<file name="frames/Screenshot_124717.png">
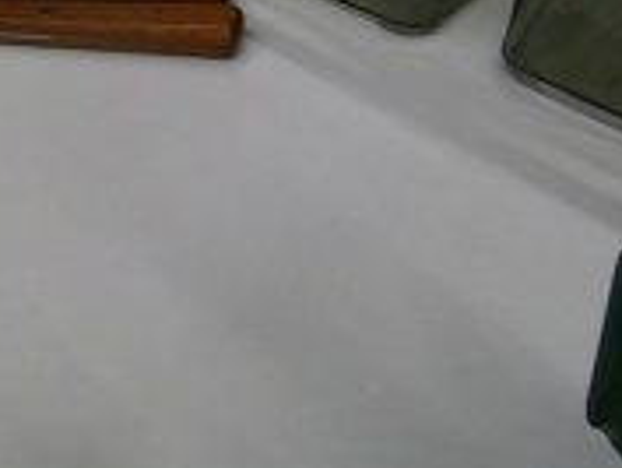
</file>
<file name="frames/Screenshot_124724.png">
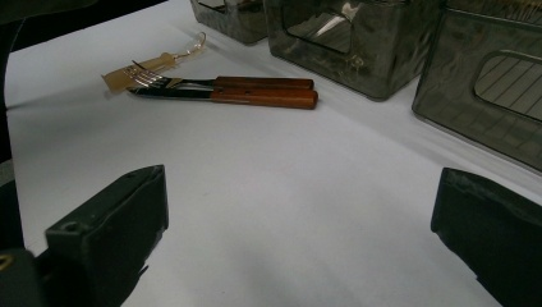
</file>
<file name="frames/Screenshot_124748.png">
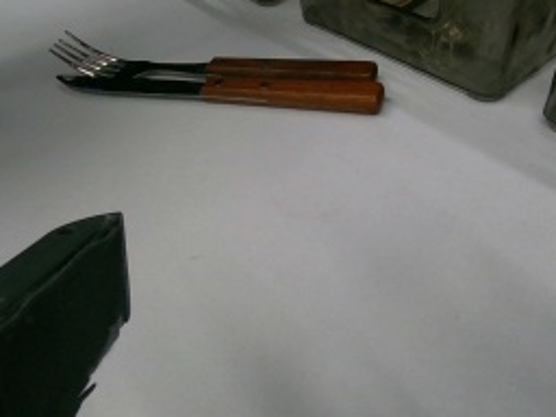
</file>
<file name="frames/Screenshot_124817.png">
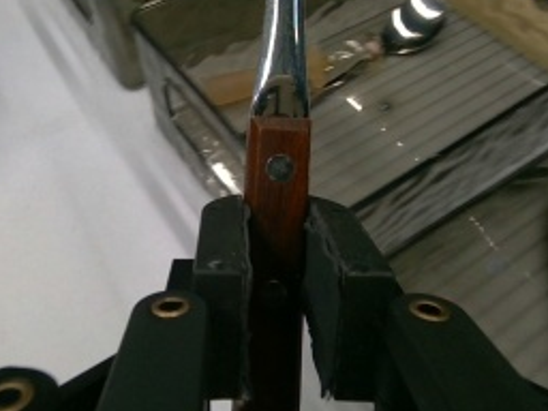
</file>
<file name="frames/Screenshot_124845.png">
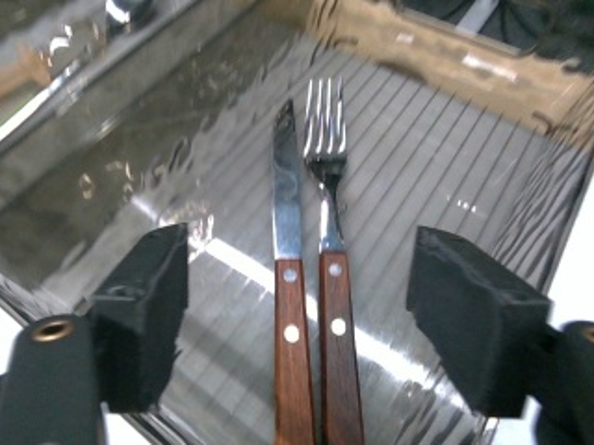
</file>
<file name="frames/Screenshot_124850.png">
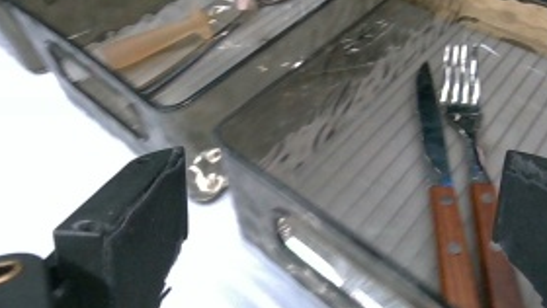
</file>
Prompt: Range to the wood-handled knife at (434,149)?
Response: 9.4 in.

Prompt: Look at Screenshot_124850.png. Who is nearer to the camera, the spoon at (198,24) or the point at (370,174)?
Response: The point at (370,174).

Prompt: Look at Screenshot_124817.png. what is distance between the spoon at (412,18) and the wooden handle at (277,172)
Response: 10.9 in.

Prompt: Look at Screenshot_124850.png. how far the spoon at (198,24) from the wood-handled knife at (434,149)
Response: 7.7 in.

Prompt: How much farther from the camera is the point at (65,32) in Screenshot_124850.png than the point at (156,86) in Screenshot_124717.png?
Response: 3.6 in.

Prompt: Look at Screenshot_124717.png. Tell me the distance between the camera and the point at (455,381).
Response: 6.4 in.

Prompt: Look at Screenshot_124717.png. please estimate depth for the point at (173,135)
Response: 8.1 in.

